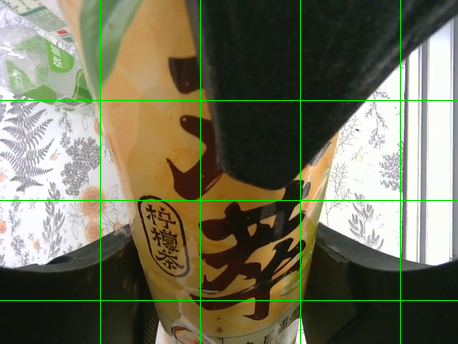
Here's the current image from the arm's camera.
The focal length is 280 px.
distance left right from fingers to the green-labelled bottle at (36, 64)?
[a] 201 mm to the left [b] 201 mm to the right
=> a
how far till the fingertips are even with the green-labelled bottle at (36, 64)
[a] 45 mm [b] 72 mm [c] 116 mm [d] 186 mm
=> d
